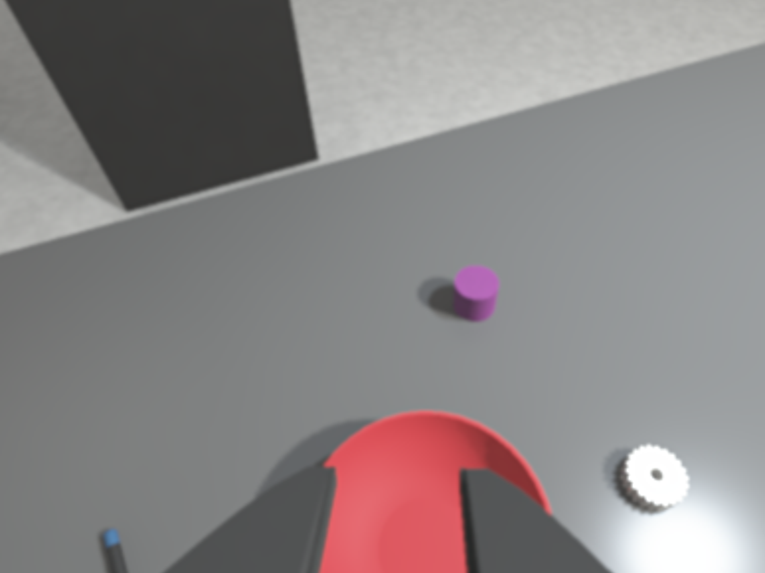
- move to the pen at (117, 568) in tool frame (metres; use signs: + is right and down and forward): (-0.217, 0.269, 0.192)
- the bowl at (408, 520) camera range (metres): 0.408
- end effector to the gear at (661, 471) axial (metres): 0.251
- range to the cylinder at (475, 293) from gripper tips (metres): 0.414
